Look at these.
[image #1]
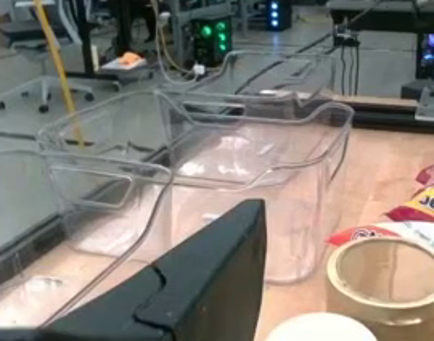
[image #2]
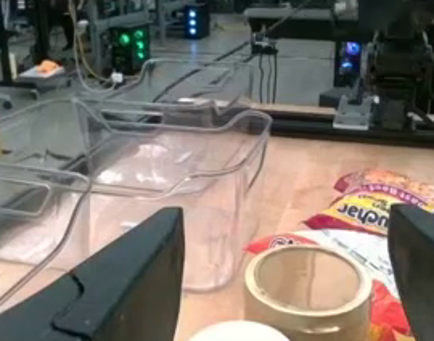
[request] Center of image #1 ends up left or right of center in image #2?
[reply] left
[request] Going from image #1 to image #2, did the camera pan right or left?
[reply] right
